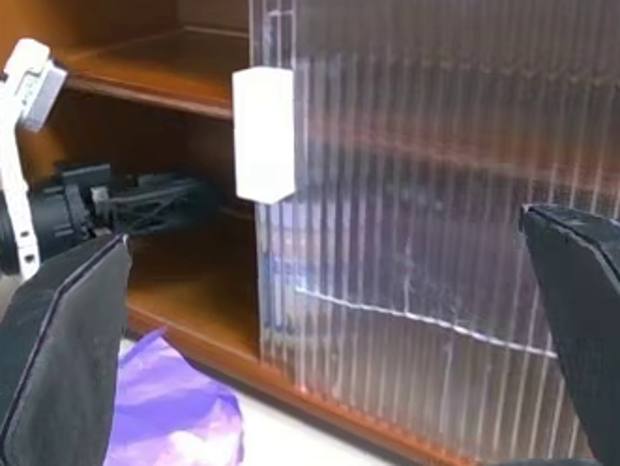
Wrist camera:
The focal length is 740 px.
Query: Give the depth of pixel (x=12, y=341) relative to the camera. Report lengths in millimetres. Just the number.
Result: 78
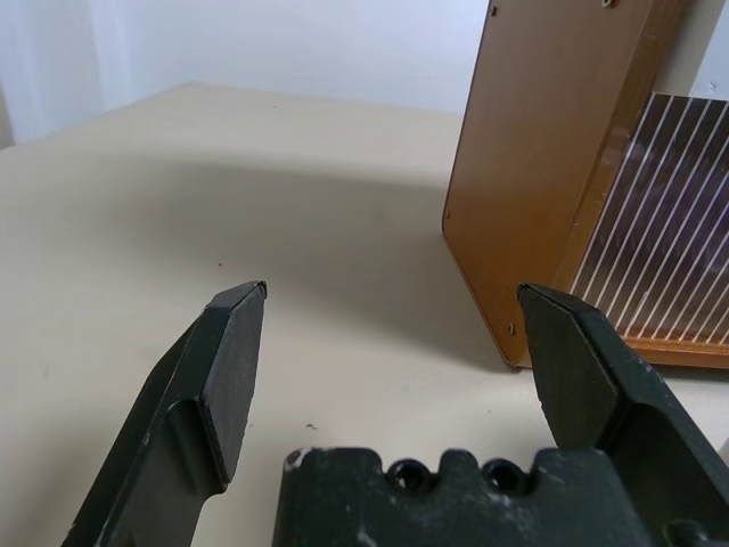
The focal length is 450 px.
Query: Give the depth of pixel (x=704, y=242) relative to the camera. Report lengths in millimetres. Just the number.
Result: 192
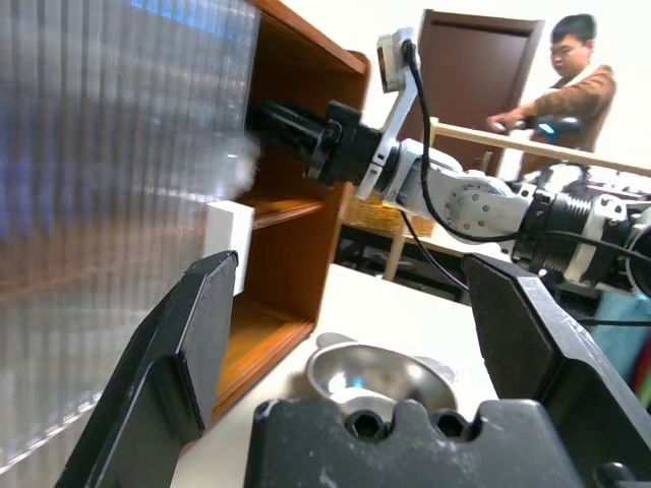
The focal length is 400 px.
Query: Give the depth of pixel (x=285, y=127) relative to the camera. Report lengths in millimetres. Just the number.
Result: 344
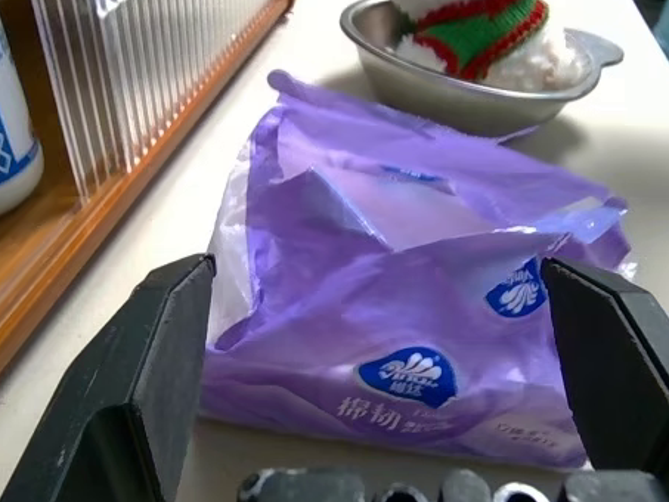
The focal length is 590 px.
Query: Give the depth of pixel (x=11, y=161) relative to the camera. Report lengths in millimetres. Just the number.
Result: 199
